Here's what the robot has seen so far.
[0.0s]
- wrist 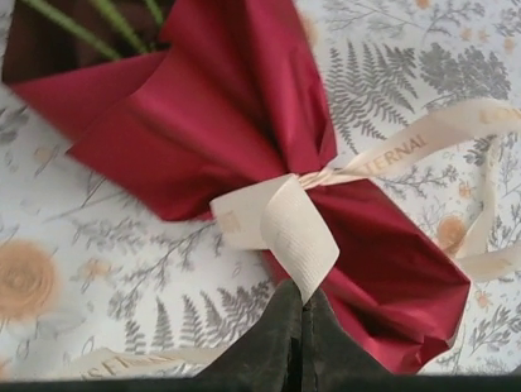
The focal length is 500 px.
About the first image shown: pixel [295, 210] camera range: 135 mm
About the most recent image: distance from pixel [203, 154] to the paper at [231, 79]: 75 mm
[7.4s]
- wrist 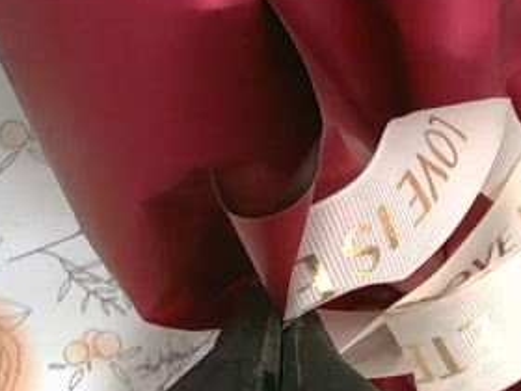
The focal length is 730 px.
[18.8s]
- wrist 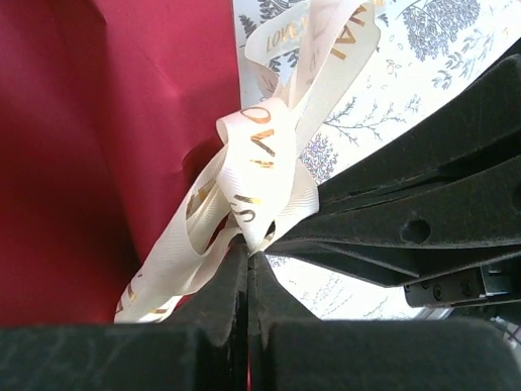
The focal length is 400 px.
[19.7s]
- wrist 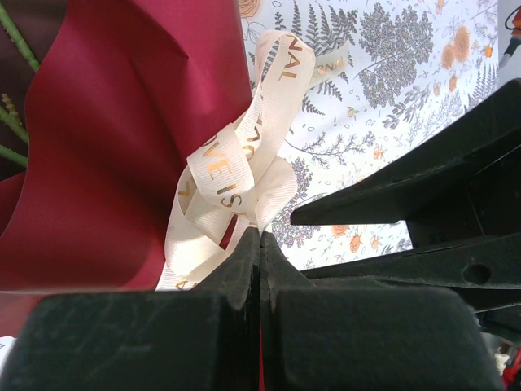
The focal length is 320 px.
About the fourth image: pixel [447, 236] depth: 168 mm
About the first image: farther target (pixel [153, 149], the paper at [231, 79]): The paper at [231, 79]
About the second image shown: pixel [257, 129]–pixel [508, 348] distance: 72 mm
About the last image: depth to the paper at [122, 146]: 184 mm
